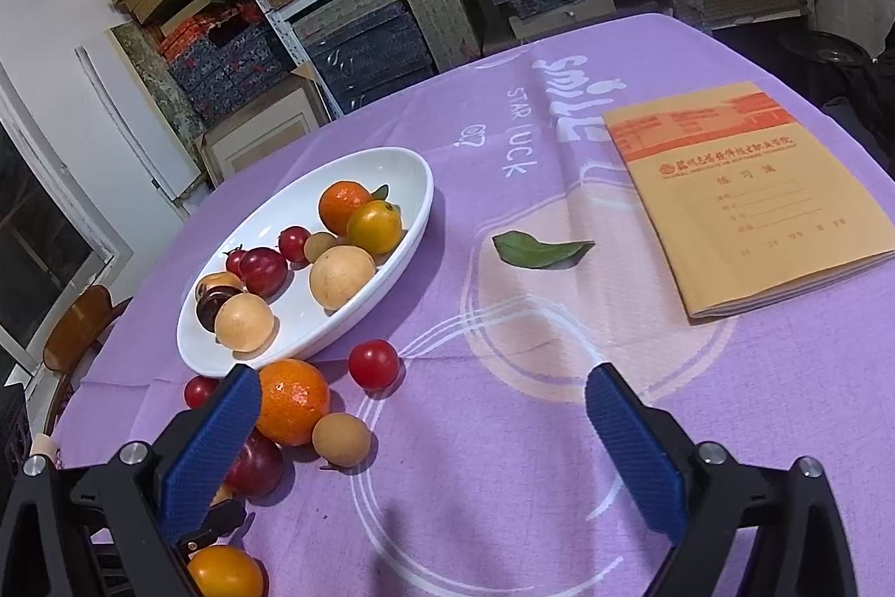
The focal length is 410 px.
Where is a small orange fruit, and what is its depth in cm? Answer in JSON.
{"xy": [226, 578], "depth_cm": 12.8}
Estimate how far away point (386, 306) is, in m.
0.263
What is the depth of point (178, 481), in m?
0.061
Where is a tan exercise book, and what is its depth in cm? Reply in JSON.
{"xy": [752, 199], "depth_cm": 17.3}
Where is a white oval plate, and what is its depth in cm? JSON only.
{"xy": [409, 232], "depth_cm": 24.5}
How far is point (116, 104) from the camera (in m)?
1.187
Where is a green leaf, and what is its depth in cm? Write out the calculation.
Pixel: (538, 250)
Edge pixels: (494, 246), (581, 258)
Size in the image = √((581 - 494)² + (258 - 246)²) = 88 px
Actual size ≈ 5.2 cm
Depth = focal length × actual size / size in the image = 410 × 5.2 / 88 = 24.2 cm
